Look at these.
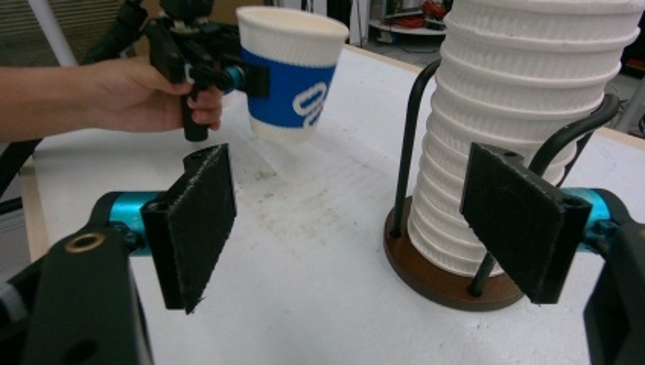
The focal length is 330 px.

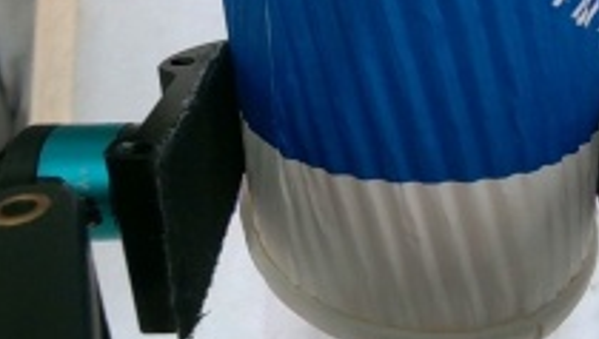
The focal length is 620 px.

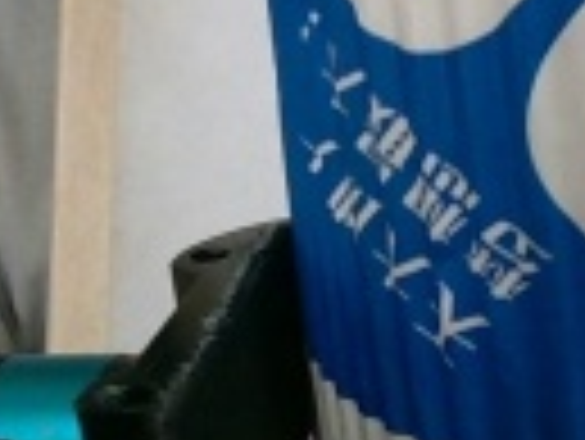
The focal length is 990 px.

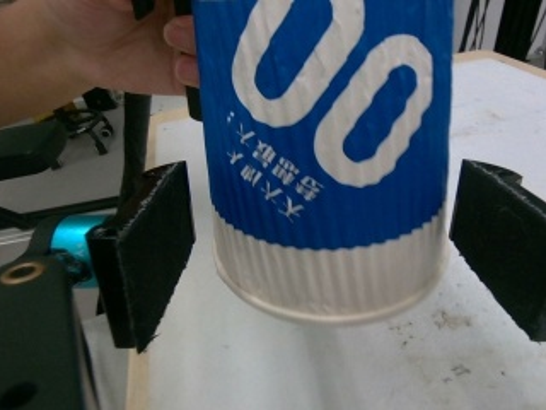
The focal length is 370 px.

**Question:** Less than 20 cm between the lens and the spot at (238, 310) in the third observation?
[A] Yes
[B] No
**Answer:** A

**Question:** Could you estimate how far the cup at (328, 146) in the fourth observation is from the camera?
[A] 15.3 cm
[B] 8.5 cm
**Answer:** B

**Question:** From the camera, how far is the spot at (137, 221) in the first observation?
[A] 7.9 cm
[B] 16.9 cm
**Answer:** A

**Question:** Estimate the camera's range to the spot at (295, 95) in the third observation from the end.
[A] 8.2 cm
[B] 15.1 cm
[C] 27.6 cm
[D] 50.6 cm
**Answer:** A

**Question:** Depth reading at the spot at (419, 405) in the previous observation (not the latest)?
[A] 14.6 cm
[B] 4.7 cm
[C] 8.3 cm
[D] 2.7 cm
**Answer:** C

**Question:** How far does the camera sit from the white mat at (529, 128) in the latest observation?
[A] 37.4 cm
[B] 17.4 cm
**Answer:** A

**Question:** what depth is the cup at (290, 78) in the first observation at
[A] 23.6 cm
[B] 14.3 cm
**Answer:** A

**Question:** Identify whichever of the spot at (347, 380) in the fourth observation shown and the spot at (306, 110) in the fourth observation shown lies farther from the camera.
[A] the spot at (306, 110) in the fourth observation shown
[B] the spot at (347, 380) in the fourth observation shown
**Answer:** B

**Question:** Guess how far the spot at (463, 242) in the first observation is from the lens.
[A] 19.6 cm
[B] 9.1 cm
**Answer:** A

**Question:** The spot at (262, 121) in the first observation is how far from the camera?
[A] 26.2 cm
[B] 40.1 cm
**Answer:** A

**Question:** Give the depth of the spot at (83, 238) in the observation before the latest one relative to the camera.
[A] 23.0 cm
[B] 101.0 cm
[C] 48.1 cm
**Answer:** A

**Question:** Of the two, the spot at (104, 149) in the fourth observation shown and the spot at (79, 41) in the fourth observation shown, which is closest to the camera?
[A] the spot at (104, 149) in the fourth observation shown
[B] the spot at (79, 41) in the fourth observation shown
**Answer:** B

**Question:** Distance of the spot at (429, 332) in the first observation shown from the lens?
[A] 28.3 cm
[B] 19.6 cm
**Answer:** B

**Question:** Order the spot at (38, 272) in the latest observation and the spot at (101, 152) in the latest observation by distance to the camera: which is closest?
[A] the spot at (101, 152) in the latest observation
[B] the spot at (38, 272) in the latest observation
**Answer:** B

